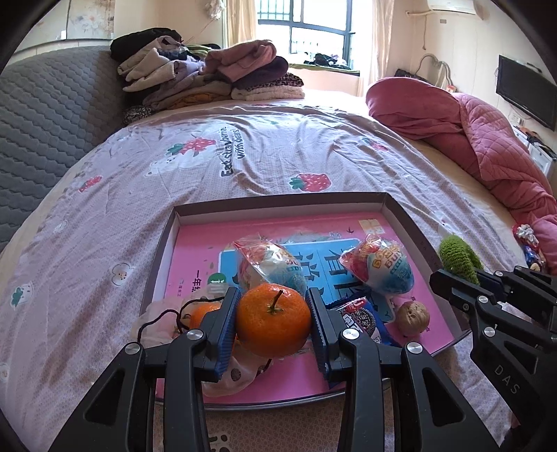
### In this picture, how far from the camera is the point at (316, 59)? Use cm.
205.7 cm

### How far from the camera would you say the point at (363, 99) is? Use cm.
104.3 cm

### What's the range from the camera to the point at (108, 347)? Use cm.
14.4 cm

